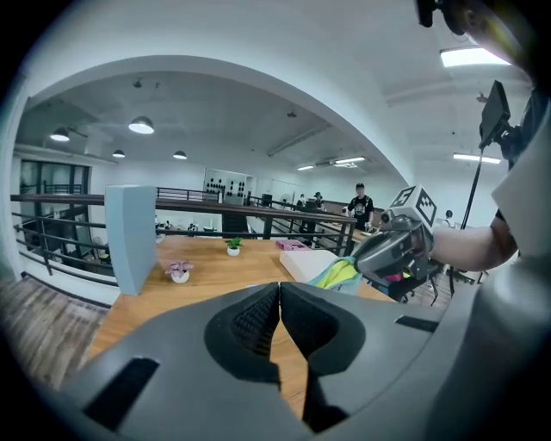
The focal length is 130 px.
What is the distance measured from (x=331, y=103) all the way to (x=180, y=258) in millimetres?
1875

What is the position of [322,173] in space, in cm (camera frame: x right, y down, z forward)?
(225.7, -230.1, 607.4)

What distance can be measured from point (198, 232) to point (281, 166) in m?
5.732

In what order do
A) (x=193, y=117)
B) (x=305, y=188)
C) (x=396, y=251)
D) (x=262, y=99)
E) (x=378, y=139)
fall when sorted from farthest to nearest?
(x=305, y=188) > (x=193, y=117) > (x=262, y=99) > (x=378, y=139) > (x=396, y=251)

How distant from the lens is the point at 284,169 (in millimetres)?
5936

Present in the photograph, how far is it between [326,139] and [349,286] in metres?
4.801

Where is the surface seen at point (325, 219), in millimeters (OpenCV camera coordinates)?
(536, -7, 1377)

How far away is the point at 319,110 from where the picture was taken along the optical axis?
3.760 ft

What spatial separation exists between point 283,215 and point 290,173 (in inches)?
210.82

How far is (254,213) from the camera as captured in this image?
1.028 metres

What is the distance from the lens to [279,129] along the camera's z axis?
3.813 metres

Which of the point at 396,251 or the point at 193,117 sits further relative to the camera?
the point at 193,117

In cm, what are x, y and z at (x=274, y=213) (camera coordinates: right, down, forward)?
(-2.3, -5.7, 110.8)

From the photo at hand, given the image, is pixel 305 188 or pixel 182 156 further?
pixel 305 188

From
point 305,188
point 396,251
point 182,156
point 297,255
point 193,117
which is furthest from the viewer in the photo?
point 305,188

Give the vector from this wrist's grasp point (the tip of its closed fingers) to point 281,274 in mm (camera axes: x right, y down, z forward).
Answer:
(15, 197, 460)

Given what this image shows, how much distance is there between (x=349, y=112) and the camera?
121.5 cm

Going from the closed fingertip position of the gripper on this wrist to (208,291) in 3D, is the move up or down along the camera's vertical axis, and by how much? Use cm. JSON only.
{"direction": "down", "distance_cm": 18.9}

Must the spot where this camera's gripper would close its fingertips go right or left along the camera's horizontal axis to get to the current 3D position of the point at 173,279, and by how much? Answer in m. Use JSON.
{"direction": "left", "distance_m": 0.361}

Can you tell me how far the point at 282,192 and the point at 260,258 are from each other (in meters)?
5.593

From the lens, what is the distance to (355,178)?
5.015 metres

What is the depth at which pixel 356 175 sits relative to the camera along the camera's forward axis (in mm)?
4943

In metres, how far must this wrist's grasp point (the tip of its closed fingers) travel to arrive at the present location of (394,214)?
0.242

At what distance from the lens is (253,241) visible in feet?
3.010

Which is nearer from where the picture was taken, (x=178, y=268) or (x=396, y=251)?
(x=396, y=251)

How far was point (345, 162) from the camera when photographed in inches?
163.77

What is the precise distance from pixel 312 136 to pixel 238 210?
13.121ft
